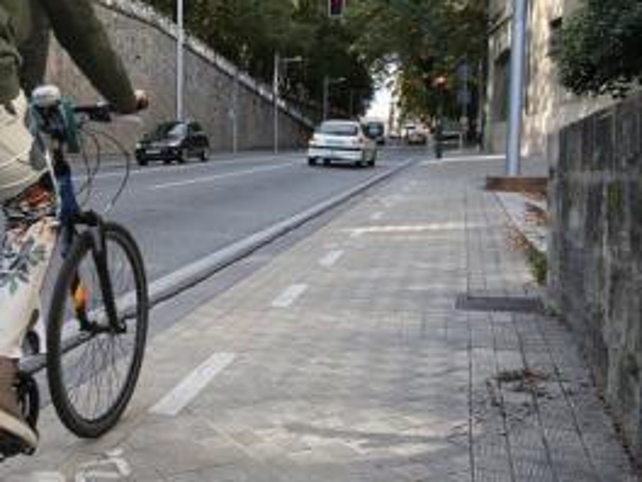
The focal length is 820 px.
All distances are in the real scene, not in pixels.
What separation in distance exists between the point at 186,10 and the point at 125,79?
2149 inches

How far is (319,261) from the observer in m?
7.91

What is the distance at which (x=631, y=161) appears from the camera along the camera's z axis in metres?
3.58

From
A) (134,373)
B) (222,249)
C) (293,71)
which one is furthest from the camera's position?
(293,71)

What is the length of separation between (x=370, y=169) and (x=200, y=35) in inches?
1360

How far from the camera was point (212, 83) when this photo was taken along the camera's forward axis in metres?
51.1

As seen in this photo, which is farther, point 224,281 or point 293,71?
point 293,71

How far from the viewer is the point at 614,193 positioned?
3953 millimetres

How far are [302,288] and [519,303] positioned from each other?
4.97ft

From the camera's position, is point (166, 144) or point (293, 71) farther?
point (293, 71)

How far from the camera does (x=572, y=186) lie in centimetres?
516

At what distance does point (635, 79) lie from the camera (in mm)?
9241

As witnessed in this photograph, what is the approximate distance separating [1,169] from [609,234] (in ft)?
9.27

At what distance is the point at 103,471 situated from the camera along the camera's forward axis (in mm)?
2837

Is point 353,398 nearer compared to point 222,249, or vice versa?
point 353,398

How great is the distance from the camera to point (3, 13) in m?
1.94

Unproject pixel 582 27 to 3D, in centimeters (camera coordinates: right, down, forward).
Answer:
(254, -218, 918)

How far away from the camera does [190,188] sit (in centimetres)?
1585

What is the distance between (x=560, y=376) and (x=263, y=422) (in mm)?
1611

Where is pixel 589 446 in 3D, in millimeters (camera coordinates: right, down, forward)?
(954, 766, 3420)

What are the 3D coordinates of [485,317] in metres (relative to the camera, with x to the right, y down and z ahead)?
(0.98, 0.48, 5.65)

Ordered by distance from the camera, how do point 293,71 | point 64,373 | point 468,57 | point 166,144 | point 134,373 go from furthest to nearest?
point 293,71 > point 468,57 > point 166,144 > point 134,373 > point 64,373

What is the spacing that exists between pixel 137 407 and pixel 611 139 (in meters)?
2.42
